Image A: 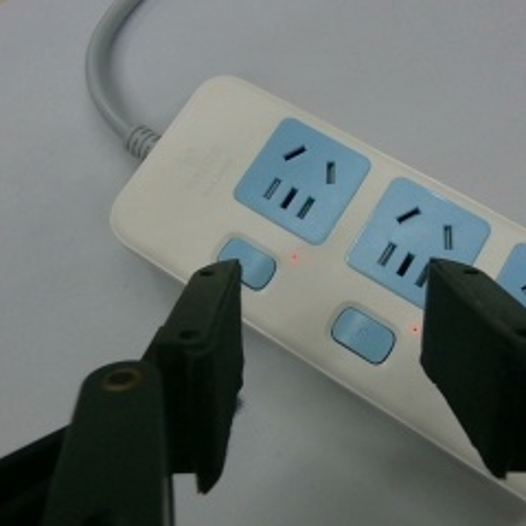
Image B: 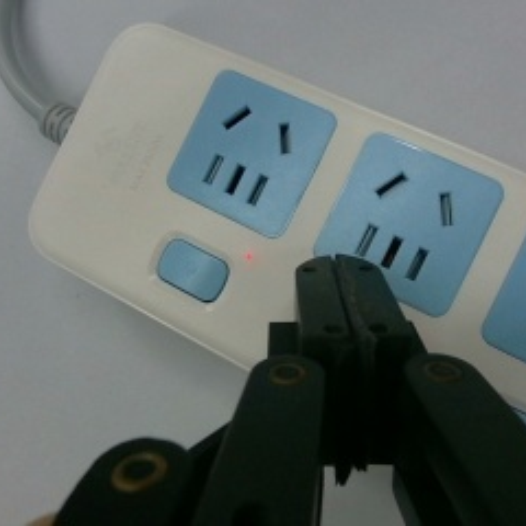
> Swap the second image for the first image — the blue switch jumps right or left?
right
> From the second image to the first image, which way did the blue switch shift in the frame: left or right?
right
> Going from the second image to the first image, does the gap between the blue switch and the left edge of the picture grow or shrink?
grow
